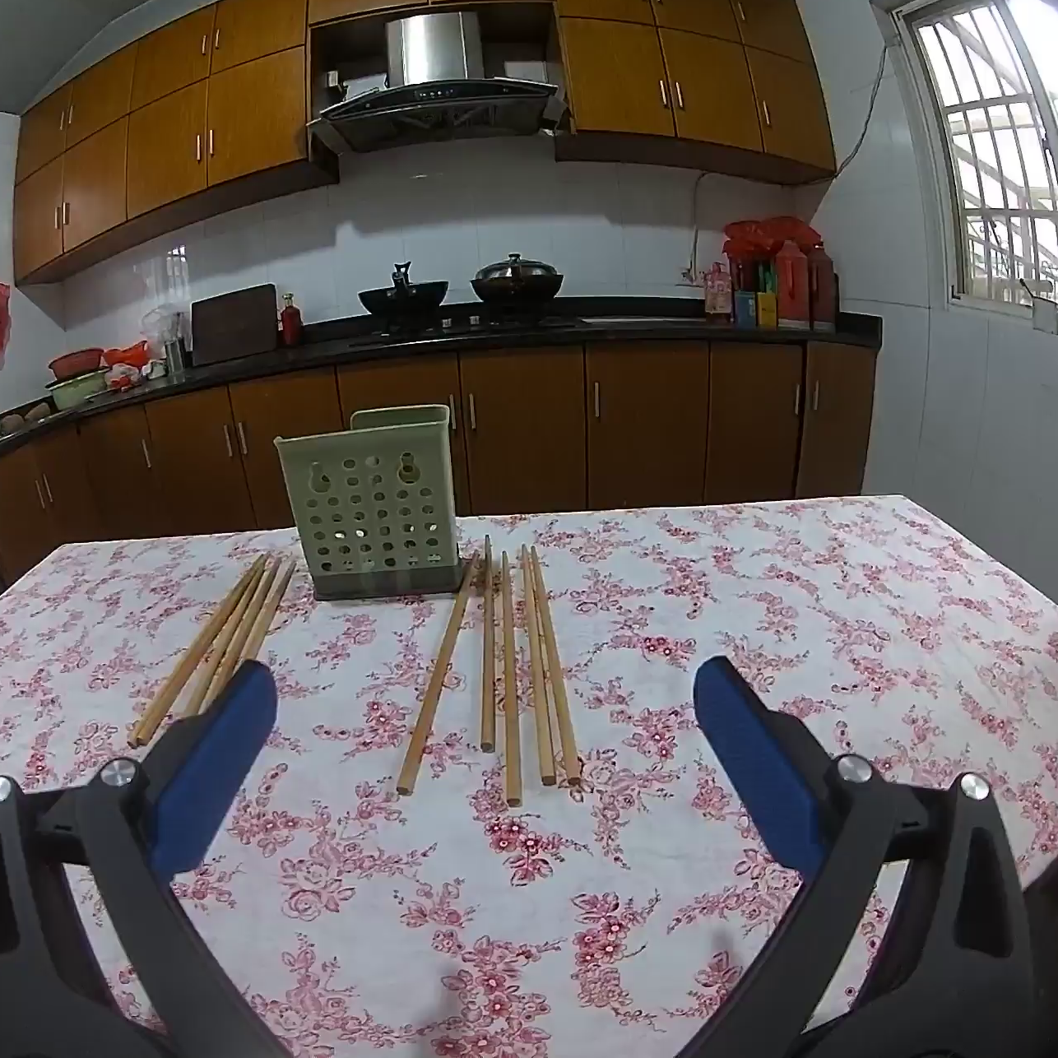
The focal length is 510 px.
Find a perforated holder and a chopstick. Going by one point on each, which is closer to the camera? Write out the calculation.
Perforated holder: at (372, 488), depth ≈ 36.7 cm
Chopstick: at (166, 695), depth ≈ 28.7 cm
Compare the depths: 28.7 < 36.7
Closer: chopstick
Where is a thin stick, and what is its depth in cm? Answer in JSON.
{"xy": [408, 773], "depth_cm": 24.0}
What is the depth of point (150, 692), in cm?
29.4
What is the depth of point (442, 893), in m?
0.176
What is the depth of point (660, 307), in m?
1.841
